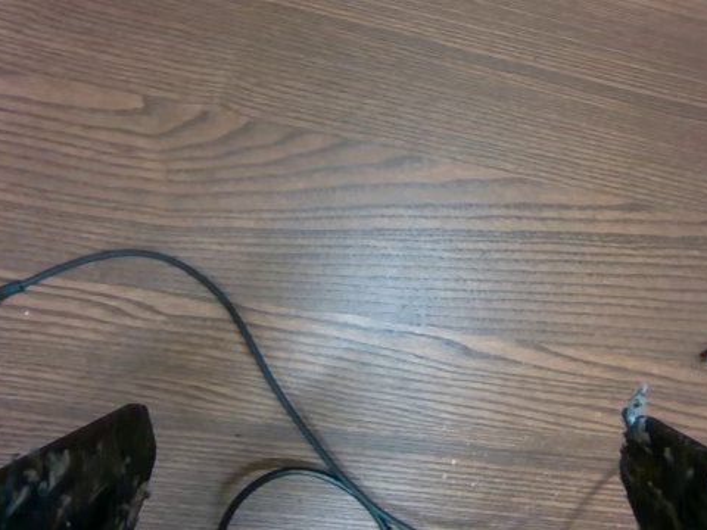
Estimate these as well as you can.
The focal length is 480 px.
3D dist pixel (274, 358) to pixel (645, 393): 10.5 inches
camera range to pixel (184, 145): 12.6 inches
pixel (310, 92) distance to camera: 13.2 inches
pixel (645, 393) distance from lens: 13.0 inches
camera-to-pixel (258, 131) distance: 12.9 inches
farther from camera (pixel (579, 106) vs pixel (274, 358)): Pixel (579, 106)
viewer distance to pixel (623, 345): 13.2 inches
